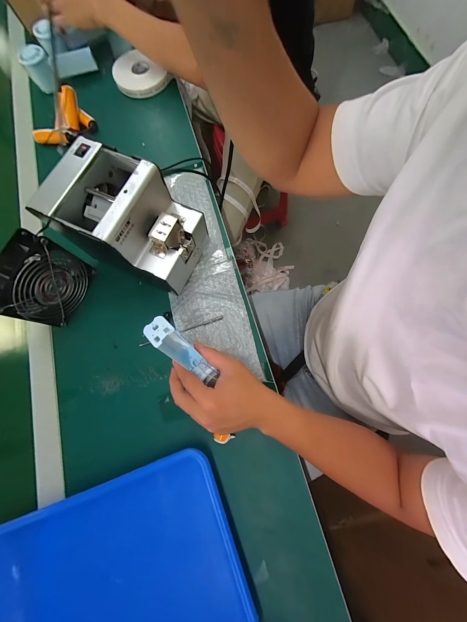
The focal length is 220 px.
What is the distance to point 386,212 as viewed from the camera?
0.223 metres

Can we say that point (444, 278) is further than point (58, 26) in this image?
No

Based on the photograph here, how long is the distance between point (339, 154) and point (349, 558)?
67.9 centimetres

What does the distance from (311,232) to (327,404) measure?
3.430ft

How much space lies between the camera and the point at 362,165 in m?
0.226

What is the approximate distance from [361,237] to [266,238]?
51.9 centimetres

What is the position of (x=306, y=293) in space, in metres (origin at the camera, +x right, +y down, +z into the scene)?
(0.184, -0.044, 0.553)

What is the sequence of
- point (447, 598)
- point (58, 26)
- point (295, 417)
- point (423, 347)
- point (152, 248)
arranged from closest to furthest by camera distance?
point (423, 347)
point (295, 417)
point (152, 248)
point (447, 598)
point (58, 26)

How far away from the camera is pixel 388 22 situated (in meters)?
1.455

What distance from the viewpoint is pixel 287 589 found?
0.965ft

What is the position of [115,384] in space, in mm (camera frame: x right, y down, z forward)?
(-198, 124, 368)

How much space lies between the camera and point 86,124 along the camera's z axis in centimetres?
48.8

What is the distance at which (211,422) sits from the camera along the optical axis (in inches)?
10.29

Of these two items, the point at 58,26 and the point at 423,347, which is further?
the point at 58,26

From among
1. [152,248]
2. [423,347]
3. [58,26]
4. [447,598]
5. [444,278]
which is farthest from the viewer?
[58,26]

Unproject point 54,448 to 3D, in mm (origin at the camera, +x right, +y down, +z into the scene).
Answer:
(-287, 221, 353)

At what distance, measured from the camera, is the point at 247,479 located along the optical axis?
0.330 meters

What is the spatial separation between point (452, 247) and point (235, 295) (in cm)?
27.0

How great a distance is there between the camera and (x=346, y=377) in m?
0.360

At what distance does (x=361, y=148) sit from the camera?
0.708 ft

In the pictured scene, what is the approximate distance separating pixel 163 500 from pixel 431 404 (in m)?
0.542

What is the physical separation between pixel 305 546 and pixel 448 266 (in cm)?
38.9

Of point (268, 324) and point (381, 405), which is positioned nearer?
point (381, 405)
